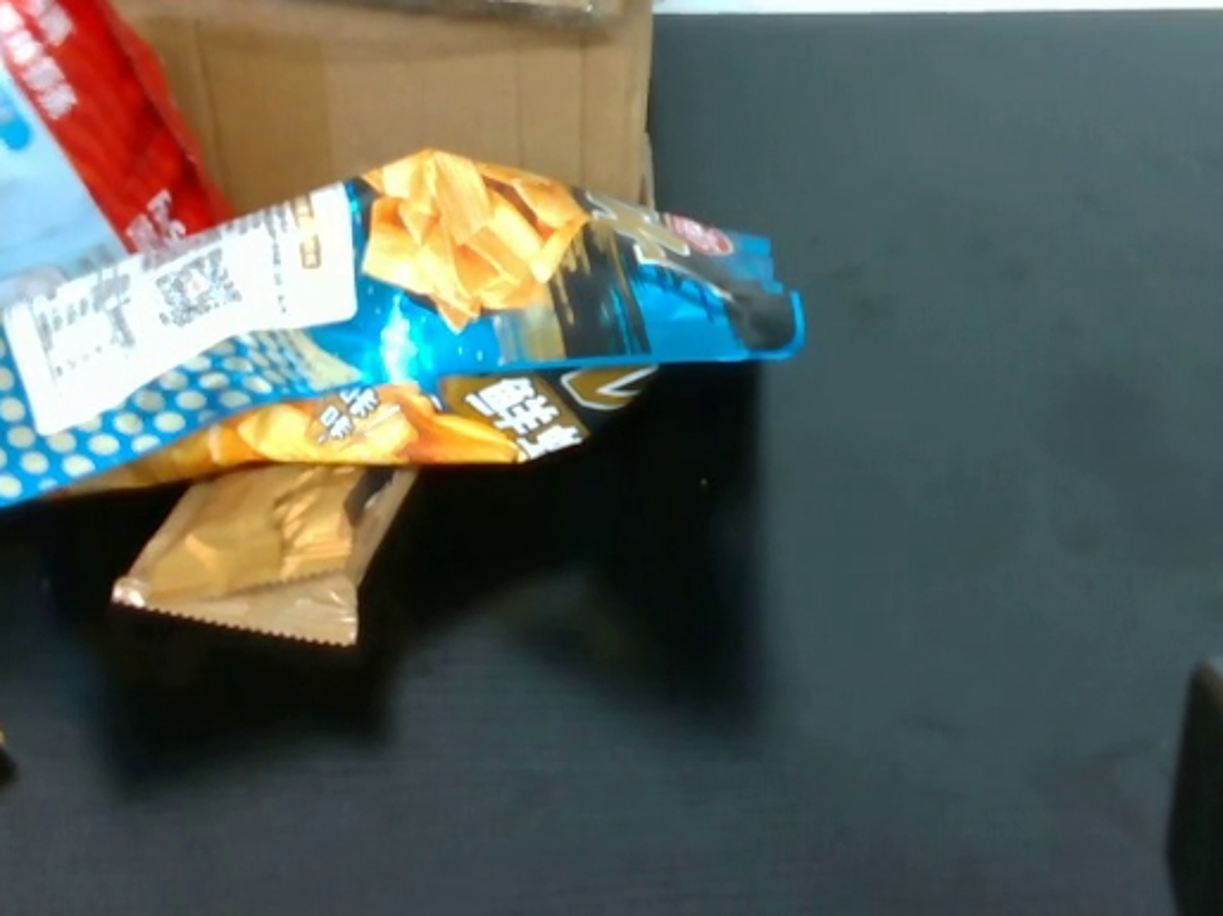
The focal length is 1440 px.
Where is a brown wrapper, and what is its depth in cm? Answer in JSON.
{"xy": [267, 548], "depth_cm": 36.2}
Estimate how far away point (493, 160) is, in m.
0.454
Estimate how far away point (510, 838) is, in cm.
33.8
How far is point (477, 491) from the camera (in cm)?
41.6
